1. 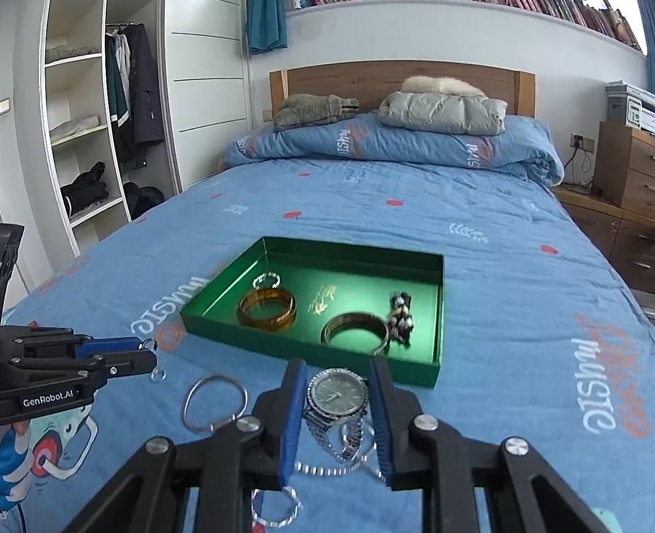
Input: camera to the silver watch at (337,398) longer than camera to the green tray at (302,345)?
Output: no
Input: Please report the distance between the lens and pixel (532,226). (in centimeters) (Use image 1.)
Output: 60.8 cm
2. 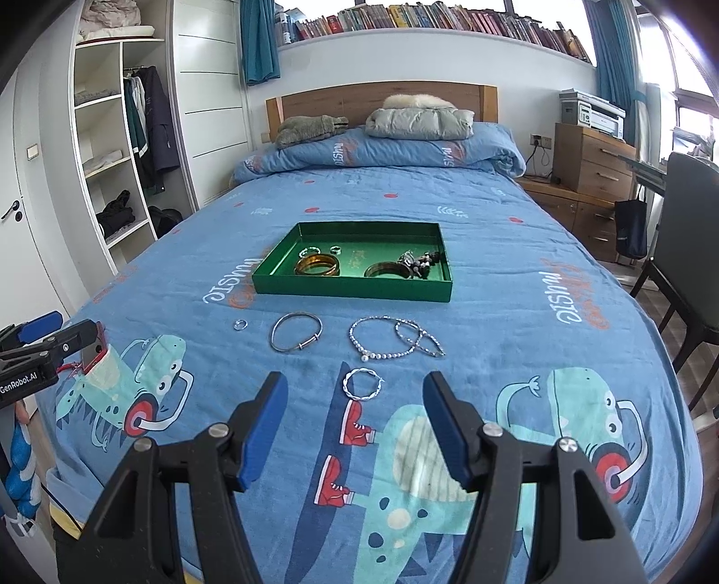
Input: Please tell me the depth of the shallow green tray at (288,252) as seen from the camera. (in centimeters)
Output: 53.2 cm
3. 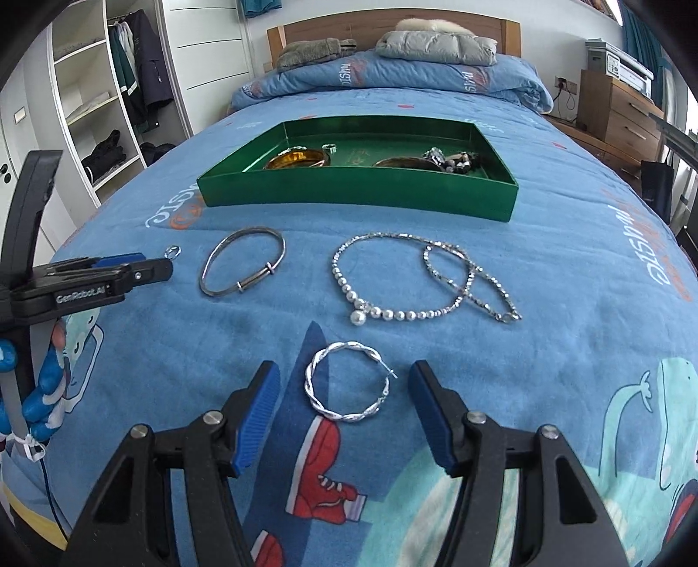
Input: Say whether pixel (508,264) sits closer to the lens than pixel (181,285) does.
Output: yes
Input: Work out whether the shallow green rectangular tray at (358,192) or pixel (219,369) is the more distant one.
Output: the shallow green rectangular tray at (358,192)
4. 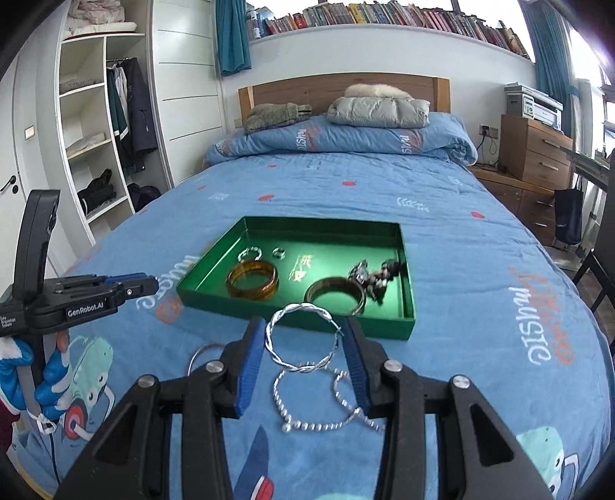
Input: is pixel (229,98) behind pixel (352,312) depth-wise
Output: yes
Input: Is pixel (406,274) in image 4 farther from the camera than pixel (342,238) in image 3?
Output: yes
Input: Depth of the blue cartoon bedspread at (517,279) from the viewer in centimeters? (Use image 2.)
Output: 40.6 cm
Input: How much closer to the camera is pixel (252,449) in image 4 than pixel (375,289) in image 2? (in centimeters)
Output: 23.4 cm
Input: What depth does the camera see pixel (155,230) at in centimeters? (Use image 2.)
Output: 126.9 cm
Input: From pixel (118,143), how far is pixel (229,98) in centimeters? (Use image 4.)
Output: 104.6 cm
